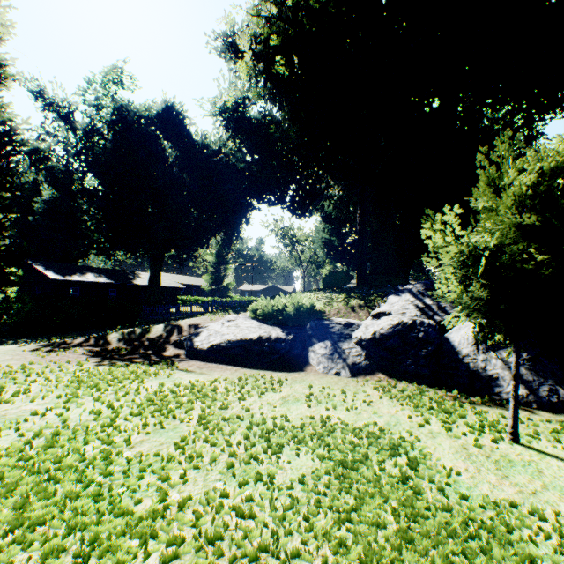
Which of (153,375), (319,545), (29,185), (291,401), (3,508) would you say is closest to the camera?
(319,545)

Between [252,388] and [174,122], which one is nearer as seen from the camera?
[252,388]

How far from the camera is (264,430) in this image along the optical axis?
447 centimetres

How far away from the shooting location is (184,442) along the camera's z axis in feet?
13.4

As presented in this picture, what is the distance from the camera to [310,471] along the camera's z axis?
141 inches

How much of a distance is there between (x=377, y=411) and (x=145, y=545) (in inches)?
177

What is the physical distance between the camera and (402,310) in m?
9.38

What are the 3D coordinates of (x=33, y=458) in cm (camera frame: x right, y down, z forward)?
(-302, 214, 342)

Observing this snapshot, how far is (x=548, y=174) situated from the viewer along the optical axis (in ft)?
13.2

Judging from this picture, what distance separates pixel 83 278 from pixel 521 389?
42.6 meters

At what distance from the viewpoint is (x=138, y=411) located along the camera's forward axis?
16.1 feet

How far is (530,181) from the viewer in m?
4.25

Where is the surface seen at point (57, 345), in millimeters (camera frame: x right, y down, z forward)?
(-7767, 2182, 9766)

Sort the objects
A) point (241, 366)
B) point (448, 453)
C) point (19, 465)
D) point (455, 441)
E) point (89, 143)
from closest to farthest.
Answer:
point (19, 465) → point (448, 453) → point (455, 441) → point (241, 366) → point (89, 143)

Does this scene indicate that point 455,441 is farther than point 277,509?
Yes

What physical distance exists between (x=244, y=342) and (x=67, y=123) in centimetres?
3564

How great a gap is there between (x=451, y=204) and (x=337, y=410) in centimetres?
3321

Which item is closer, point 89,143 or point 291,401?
point 291,401

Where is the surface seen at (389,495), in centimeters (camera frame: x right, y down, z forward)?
(118, 236, 312)

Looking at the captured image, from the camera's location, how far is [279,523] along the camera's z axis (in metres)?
2.68

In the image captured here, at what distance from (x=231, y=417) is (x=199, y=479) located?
162 centimetres

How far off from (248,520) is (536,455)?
445cm

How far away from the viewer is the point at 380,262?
2428 cm
